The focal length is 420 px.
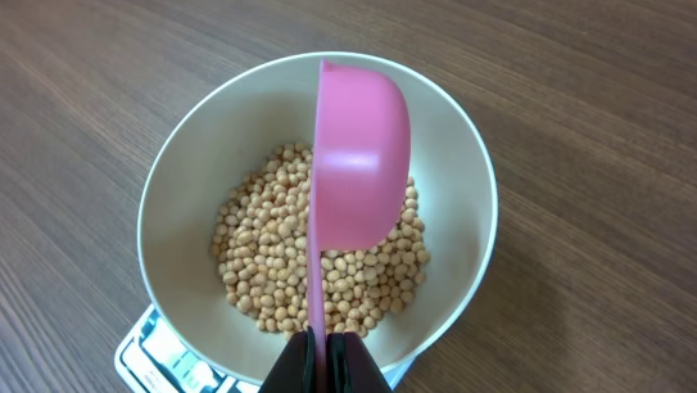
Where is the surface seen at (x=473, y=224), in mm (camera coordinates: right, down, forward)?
(57, 13, 194)

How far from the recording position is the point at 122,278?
0.30 m

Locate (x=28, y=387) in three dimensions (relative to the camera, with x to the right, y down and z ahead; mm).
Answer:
(-220, 131, 271)

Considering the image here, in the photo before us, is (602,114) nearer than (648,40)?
Yes

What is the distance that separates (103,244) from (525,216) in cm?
30.8

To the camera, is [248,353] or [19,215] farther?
[19,215]

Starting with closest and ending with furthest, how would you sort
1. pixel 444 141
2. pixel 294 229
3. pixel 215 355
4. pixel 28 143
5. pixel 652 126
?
1. pixel 215 355
2. pixel 444 141
3. pixel 294 229
4. pixel 652 126
5. pixel 28 143

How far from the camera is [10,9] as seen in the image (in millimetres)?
452

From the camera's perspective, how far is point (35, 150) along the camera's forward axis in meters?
0.36

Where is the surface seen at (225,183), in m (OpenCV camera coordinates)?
(-0.075, -0.008, 0.250)

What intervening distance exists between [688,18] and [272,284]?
0.37m

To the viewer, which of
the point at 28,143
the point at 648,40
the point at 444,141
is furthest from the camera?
the point at 28,143

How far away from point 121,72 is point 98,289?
0.21 metres

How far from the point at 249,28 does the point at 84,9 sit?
20.3 centimetres

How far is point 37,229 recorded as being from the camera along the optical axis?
0.32 m

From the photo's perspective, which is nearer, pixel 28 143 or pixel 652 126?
pixel 652 126

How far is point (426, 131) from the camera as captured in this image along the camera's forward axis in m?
0.22

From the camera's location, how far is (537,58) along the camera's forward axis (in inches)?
13.05

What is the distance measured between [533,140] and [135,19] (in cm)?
39.4

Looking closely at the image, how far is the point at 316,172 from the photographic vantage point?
0.13m

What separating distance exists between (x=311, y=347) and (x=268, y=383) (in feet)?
0.05

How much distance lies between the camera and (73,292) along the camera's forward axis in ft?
0.97

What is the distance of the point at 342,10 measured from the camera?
0.38 m
